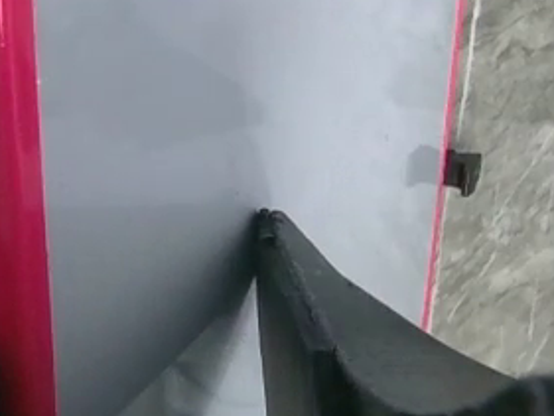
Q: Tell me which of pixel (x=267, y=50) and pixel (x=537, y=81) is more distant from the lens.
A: pixel (x=537, y=81)
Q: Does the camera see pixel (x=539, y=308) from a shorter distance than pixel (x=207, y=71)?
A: no
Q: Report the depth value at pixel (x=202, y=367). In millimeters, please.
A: approx. 137 mm
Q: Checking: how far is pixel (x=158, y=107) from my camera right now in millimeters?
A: approx. 108 mm
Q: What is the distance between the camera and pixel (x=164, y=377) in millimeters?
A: approx. 126 mm
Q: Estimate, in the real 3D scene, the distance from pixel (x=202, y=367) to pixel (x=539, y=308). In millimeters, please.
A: approx. 381 mm
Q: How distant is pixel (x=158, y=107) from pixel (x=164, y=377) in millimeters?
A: approx. 45 mm
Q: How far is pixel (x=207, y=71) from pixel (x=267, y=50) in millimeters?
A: approx. 20 mm
